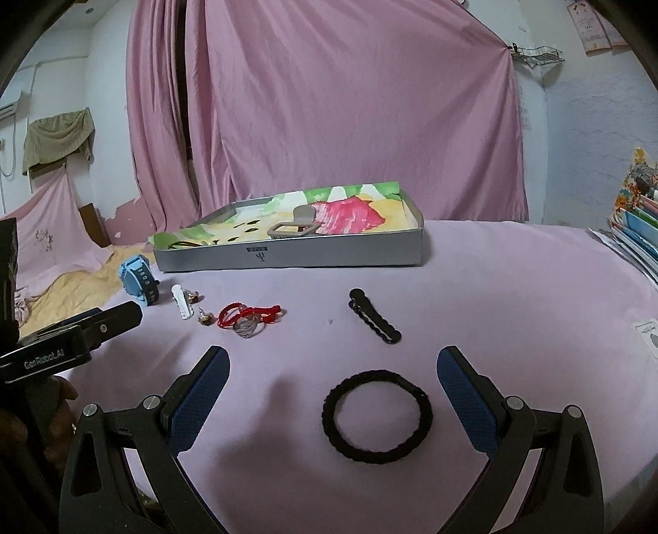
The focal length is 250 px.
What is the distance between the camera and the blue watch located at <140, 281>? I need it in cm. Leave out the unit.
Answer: 20.9
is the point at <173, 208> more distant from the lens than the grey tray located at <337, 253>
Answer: yes
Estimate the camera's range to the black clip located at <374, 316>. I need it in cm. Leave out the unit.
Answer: 17.8
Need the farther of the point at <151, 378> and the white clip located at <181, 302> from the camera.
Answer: white clip located at <181, 302>
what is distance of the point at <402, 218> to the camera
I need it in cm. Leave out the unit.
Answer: 35.9
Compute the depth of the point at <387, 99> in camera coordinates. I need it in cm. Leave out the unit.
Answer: 85.1
